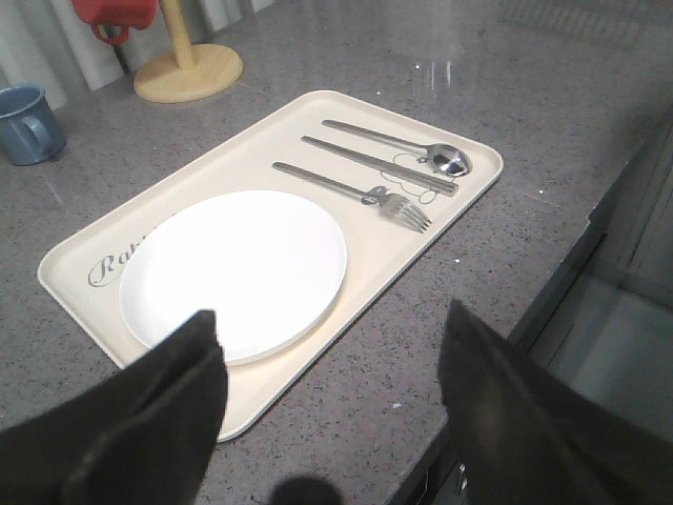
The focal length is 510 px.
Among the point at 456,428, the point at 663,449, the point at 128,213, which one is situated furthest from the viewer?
the point at 128,213

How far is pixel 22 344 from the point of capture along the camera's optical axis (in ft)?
1.35

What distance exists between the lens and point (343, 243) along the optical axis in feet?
1.40

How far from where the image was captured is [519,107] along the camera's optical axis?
0.58 meters

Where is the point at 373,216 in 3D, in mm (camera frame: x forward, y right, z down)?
(474, 34, -12)

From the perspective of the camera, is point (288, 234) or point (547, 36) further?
point (547, 36)

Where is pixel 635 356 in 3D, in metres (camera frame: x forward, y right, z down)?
(1.245, 0.714, 0.304)

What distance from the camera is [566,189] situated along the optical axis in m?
0.47

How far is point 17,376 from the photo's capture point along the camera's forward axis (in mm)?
390

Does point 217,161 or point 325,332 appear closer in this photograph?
point 325,332

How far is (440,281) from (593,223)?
161 millimetres

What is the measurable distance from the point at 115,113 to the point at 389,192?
1.317ft

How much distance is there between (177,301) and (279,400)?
5.02 inches

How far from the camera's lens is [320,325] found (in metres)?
0.39

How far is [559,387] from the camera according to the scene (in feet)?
0.27

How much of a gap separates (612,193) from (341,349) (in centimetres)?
30.0

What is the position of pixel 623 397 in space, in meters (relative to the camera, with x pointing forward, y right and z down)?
(1.176, 0.646, 0.380)

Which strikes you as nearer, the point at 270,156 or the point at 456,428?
the point at 456,428

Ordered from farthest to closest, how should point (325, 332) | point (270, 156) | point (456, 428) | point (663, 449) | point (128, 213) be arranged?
point (270, 156) → point (128, 213) → point (325, 332) → point (456, 428) → point (663, 449)

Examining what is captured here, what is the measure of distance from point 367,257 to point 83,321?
0.767ft

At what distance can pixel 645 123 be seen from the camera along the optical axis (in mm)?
531

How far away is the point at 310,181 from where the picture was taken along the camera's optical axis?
1.716ft

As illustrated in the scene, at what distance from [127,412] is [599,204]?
47.2cm
